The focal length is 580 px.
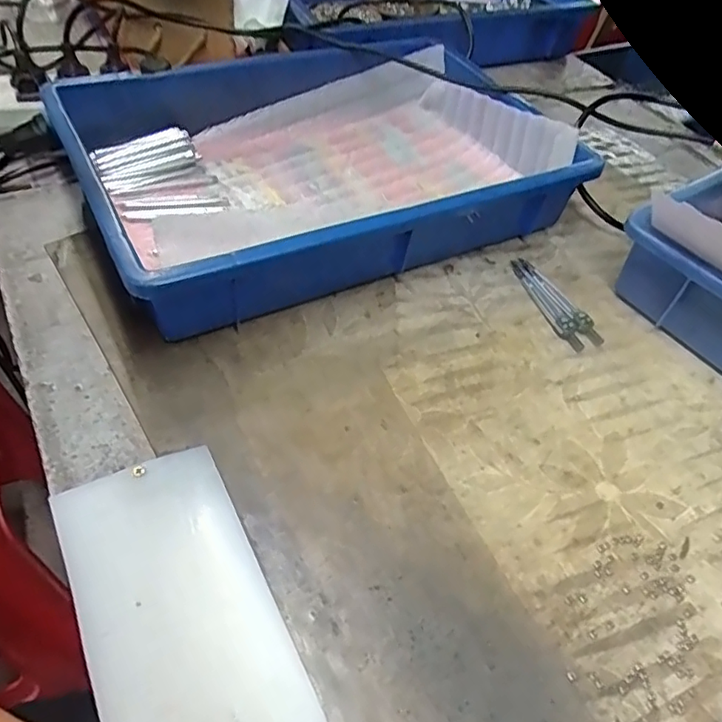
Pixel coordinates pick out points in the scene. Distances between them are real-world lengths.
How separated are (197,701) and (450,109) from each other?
594mm

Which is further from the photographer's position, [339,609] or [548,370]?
[548,370]

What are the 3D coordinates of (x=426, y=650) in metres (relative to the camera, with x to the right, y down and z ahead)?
(0.036, 0.157, 0.313)

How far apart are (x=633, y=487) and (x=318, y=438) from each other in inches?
8.56

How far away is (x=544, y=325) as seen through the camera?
482mm

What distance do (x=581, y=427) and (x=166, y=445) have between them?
0.953 feet

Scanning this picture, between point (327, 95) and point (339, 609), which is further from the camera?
point (327, 95)

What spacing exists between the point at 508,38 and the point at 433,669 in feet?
2.236

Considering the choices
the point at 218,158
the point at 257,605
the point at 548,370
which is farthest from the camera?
the point at 218,158

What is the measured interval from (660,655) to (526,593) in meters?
0.078

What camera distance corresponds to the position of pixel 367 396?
1.365 ft

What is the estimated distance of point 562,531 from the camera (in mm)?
367

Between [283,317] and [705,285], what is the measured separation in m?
0.323

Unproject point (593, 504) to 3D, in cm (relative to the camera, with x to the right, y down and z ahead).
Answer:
(15.4, 9.5, 38.2)

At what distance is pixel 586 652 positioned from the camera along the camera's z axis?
0.321 meters

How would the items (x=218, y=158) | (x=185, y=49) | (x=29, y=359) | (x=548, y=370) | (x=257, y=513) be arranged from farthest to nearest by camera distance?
(x=185, y=49) > (x=218, y=158) > (x=548, y=370) > (x=29, y=359) > (x=257, y=513)

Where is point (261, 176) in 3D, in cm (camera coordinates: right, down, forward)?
(-9.4, -17.4, 54.3)

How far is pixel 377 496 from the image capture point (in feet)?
1.207

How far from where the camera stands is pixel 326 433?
0.393 meters

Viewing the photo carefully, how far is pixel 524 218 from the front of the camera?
0.520 metres

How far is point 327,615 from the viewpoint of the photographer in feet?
1.044

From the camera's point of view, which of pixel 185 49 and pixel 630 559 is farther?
pixel 185 49

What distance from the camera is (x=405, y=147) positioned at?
1.980ft
